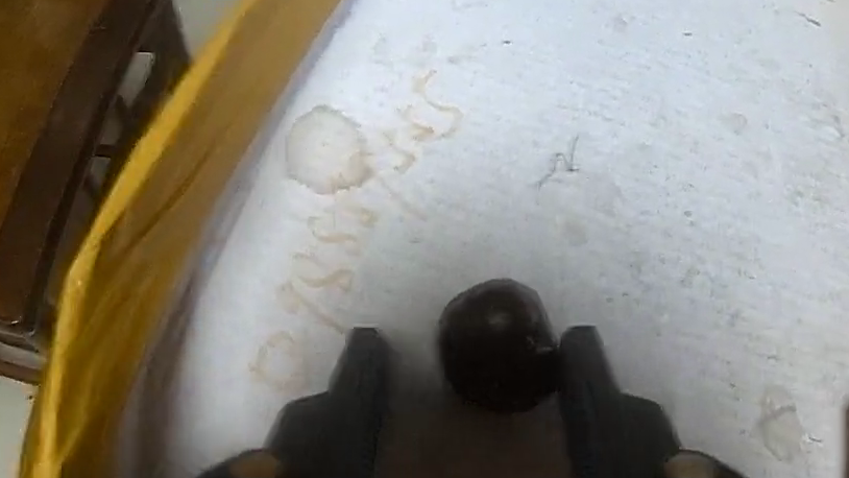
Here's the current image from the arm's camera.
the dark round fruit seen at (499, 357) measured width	2.3 centimeters.
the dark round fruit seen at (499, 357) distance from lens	11.8 centimeters.
